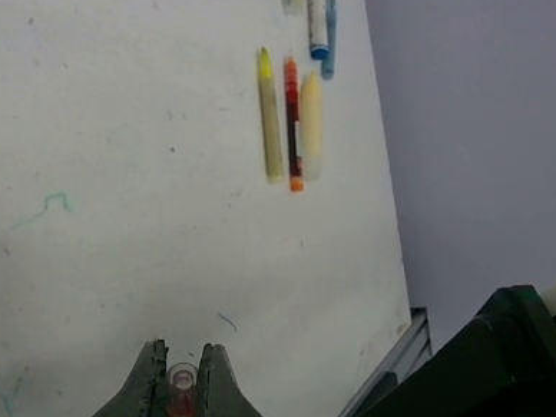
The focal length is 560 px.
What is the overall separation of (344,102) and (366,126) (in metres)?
0.07

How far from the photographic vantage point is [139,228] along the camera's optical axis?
295 millimetres

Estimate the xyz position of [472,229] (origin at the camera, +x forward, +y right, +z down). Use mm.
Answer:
(760, 254, 30)

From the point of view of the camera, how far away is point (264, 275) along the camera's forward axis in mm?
412

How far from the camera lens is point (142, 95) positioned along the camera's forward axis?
314 millimetres

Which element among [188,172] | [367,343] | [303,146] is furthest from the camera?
[367,343]

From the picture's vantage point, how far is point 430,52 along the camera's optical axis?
2.484 feet

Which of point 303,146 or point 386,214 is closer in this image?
point 303,146

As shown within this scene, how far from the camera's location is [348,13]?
66.7 cm

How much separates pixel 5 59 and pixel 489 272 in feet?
2.20

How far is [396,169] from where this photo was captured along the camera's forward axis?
793 mm

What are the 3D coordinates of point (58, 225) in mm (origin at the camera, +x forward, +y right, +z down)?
(246, -100, 8)

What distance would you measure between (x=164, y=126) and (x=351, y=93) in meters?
0.36

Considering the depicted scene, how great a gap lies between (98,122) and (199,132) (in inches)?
3.61

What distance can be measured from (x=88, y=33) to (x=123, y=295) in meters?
0.13

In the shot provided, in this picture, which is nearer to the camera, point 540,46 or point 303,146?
point 303,146

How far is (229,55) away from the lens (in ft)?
1.34

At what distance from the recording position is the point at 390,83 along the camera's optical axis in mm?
783

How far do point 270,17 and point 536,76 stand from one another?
390mm

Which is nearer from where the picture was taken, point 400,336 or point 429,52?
point 400,336

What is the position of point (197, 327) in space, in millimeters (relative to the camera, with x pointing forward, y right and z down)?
(329, -49, 71)

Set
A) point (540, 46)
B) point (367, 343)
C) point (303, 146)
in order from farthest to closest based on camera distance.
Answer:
point (540, 46) → point (367, 343) → point (303, 146)

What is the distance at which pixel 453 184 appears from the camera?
763 millimetres
